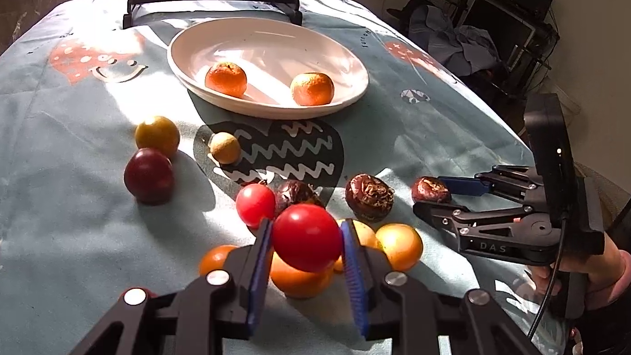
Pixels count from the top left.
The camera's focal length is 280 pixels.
Question: If you stretched a string from the white oval plate at (272, 52) straight to the red tomato at (306, 238), how long would it be (cm)? Just the number.
Answer: 34.3

Question: Looking at the red tomato at (306, 238), how wide is it (cm)? Just the number.
Answer: 3.0

Question: From the camera, how far is the shiny red round fruit at (148, 172) (cm)? Just the number.
Answer: 17.1

Question: What's the depth of the red tomato at (306, 238) in this frame (cm)? Just the number.
Answer: 10.5

